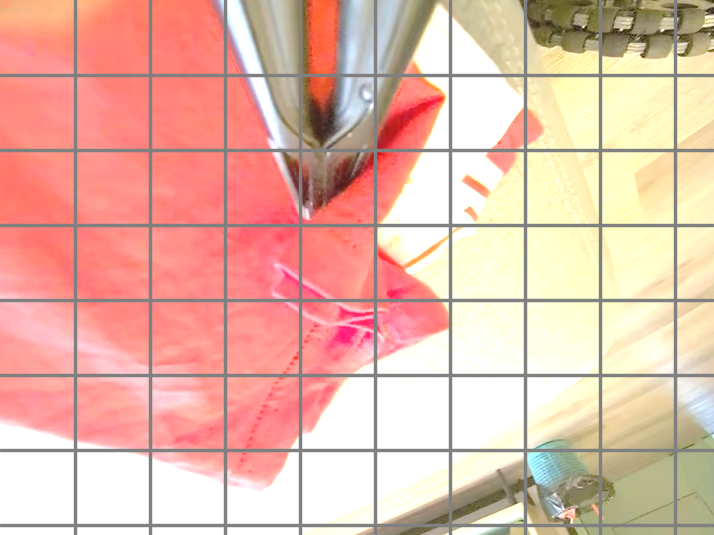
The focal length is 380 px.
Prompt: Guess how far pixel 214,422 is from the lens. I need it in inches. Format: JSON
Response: {"answer_in": 5.1}

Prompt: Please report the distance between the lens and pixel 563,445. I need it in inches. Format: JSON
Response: {"answer_in": 67.5}

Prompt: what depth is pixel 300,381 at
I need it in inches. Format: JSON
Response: {"answer_in": 5.5}

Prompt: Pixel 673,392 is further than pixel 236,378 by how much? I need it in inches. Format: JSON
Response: {"answer_in": 64.1}

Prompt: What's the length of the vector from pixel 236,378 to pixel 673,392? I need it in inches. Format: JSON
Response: {"answer_in": 87.6}

